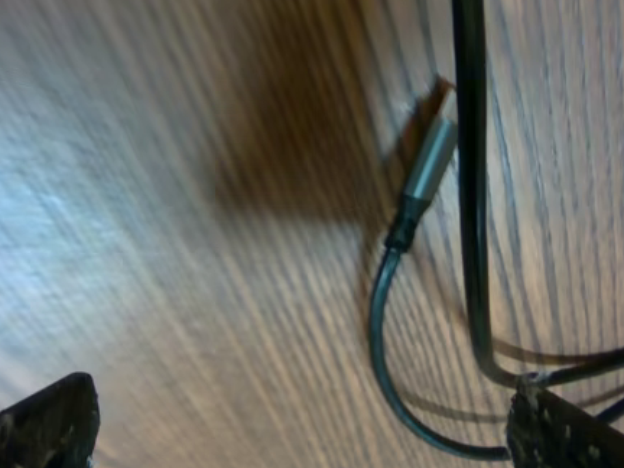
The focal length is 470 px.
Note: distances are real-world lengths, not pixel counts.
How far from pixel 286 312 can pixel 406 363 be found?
0.048m

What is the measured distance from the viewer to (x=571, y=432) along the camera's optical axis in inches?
2.90

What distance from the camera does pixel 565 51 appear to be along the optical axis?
0.117 metres

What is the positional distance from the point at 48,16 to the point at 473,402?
17.9 cm

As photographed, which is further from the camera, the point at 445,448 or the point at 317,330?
the point at 445,448

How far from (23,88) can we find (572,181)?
14.6 cm

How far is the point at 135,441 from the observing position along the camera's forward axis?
0.169 meters

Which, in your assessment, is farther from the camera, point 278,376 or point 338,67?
point 278,376

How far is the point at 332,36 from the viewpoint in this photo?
11.0 centimetres

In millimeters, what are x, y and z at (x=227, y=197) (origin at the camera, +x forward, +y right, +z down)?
(127, -23, -10)

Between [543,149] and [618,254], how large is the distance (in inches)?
1.98

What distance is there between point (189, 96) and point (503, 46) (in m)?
0.078

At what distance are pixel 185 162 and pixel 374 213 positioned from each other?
0.053 metres

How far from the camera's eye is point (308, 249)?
13.7 centimetres

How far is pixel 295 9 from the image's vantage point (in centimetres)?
10.6

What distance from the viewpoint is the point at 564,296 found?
0.512ft

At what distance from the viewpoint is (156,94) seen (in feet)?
0.367

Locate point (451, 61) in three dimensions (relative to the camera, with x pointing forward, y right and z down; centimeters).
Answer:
(11.5, 3.4, -4.3)

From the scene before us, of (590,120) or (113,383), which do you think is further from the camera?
(113,383)

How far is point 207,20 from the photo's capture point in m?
0.105

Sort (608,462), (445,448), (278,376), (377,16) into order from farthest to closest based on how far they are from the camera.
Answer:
(445,448) > (278,376) > (377,16) > (608,462)

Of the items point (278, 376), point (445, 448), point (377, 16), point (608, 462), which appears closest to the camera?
point (608, 462)

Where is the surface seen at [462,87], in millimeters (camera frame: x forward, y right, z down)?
(118, 38, -37)
